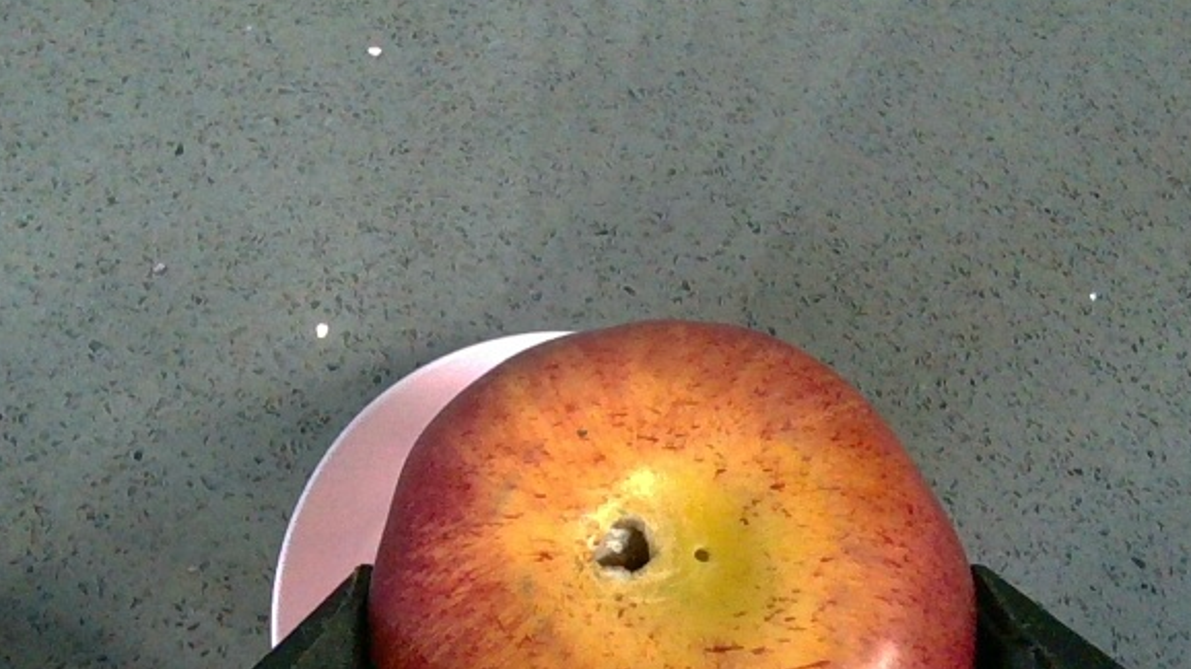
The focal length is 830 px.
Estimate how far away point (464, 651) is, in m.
0.079
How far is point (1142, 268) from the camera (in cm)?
28.6
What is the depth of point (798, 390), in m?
0.089
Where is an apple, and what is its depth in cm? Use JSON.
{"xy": [672, 604], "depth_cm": 7.8}
